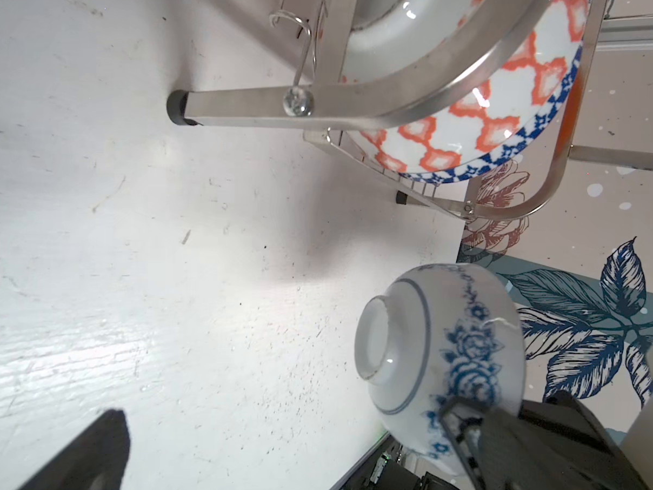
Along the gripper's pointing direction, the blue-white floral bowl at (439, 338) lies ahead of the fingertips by 8.7 centimeters.
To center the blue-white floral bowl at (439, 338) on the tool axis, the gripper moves 7.6 centimeters to the right and 5.6 centimeters down.
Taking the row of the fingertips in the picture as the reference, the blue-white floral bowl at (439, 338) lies above it.
